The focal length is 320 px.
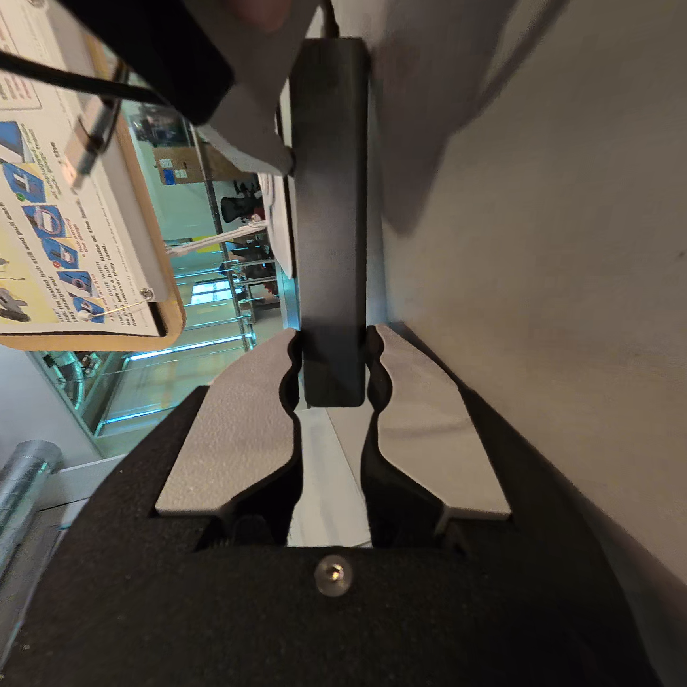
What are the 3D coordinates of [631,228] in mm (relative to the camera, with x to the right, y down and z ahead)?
(46, -18, 52)

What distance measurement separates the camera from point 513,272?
0.074 meters

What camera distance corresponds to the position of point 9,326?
12.95 inches

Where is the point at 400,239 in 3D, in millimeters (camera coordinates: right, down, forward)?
(21, -39, 120)

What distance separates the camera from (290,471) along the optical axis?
0.069 m

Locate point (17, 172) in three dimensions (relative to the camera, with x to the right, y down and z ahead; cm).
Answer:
(-25.8, -13.6, 25.3)

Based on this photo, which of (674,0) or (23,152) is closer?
(674,0)

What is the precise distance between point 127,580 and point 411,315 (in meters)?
0.107

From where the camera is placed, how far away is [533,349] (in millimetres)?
73

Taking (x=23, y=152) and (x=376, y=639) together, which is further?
(x=23, y=152)

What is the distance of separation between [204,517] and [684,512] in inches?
3.23

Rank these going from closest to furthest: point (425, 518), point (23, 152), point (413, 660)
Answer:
point (413, 660)
point (425, 518)
point (23, 152)

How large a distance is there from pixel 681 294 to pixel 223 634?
80 mm

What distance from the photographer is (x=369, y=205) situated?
13.9cm

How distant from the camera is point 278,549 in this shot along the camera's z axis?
0.169 ft

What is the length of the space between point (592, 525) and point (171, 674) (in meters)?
0.079

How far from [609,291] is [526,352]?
22 millimetres

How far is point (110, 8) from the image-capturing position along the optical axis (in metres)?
0.049

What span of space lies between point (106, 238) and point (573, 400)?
1.129 ft

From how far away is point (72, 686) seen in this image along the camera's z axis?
37 mm

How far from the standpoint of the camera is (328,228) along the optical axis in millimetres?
126

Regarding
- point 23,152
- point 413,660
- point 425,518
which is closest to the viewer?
point 413,660
